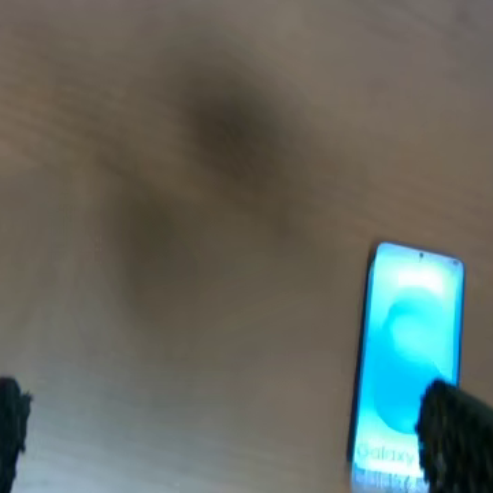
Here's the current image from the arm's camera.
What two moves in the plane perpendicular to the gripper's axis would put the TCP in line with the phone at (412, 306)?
13.2 cm to the right; 10.4 cm down.
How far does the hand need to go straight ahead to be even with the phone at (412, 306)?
19.4 cm.
